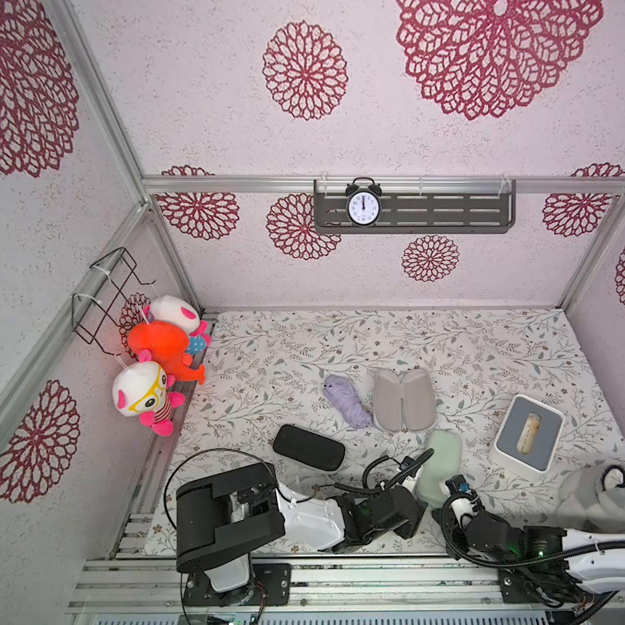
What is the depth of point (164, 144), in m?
0.888
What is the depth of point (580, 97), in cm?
82.1
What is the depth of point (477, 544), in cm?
63.2
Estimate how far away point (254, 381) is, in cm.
107.2
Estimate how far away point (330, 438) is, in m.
0.942
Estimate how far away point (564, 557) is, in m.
0.594
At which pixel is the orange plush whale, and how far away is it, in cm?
(153, 340), 90.2 cm
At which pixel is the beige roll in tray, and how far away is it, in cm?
(525, 441), 92.9 cm
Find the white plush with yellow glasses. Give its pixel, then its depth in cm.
(141, 388), 82.1 cm
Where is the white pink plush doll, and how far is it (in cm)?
(170, 309), 95.5 cm
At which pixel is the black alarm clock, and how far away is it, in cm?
(364, 207), 91.8 cm
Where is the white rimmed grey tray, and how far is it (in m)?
(527, 435), 0.942 m
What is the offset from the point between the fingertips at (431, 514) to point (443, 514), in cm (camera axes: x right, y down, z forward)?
1.6, -2.3, -5.0
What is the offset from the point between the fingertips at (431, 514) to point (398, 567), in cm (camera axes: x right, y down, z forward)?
-7.4, 8.8, -4.5
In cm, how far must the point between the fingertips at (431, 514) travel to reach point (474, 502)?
14.2
